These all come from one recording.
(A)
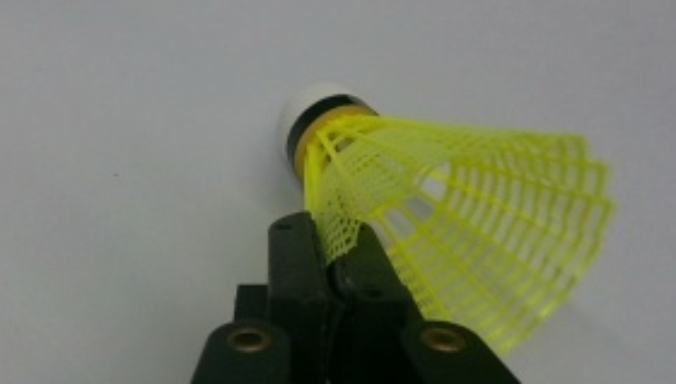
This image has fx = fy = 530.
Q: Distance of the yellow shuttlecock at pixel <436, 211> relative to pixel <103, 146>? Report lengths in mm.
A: around 94mm
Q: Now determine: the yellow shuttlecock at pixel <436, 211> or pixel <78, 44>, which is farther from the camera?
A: pixel <78, 44>
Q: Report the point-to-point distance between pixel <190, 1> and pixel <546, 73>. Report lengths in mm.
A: around 131mm
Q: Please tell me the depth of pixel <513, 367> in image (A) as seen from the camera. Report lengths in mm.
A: around 125mm
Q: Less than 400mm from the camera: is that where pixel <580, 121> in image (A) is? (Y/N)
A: Y
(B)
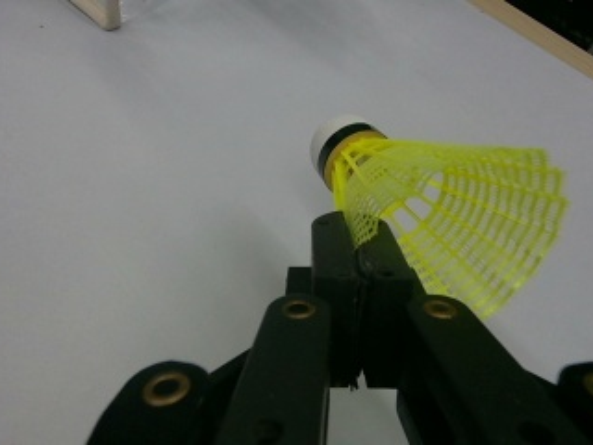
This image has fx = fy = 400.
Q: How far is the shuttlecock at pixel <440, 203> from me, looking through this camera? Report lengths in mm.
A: around 128mm
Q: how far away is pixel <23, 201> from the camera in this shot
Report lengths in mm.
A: around 188mm
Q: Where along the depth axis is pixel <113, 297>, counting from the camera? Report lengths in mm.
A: around 169mm
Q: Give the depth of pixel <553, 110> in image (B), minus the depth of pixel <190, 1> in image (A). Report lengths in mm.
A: 104mm
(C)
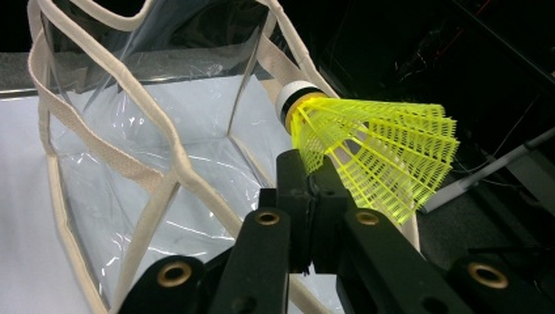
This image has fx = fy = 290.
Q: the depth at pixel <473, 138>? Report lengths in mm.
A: around 1537mm
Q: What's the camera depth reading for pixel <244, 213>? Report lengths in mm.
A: around 355mm
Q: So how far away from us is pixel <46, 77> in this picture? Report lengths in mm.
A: around 190mm
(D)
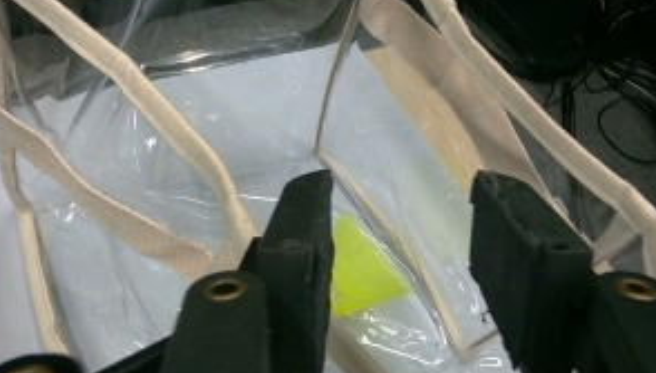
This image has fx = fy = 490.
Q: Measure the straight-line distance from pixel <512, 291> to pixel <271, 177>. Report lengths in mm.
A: around 317mm
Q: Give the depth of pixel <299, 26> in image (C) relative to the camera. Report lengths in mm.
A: around 1363mm
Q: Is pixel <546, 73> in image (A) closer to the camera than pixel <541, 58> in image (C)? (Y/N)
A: Y
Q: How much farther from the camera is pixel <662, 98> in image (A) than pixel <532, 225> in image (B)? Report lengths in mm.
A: 106mm
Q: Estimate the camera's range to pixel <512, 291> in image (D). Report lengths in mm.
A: around 81mm
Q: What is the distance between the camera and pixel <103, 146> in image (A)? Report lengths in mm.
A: around 144mm
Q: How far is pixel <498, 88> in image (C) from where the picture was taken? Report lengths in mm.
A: around 1335mm
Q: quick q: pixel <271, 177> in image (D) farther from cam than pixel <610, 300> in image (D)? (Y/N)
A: Y
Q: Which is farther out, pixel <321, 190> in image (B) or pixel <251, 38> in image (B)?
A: pixel <251, 38> in image (B)
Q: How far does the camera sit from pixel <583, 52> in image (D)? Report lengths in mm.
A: around 1485mm
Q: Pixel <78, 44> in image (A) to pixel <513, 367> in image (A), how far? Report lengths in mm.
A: around 157mm
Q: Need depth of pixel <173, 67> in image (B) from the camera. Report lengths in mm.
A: around 254mm
